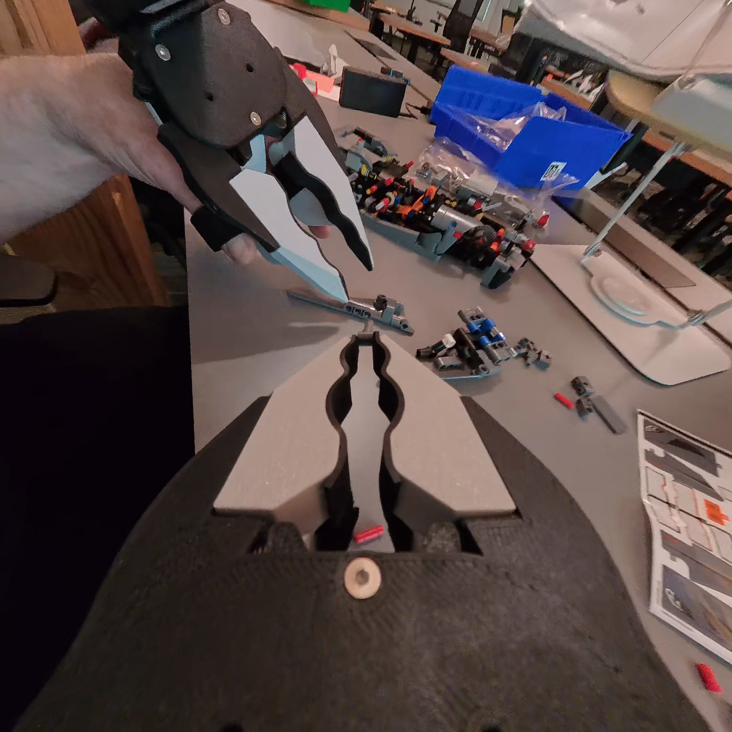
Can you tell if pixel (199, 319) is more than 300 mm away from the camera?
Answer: Nope.
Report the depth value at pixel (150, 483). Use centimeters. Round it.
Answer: About 23 cm.
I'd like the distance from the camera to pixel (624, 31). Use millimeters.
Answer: About 278 mm.
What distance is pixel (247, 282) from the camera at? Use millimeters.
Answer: About 249 mm.
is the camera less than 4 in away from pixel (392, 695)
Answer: Yep.
